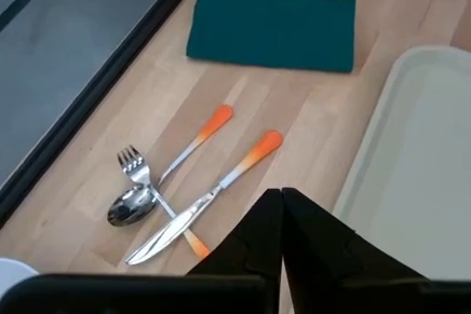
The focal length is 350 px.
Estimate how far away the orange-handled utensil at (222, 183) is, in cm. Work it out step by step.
Physical size ~ 22.8 cm
Opposite edges: (135, 263), (279, 133)
Apparent size = sqrt((279 - 135)**2 + (263 - 133)**2) = 194 px
Distance from the camera = focal length * physical size / apparent size = 350 * 22.8 / 194 = 41.1 cm
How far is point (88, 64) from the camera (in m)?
1.55
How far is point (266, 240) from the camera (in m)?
0.07
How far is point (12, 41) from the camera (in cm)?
162.2
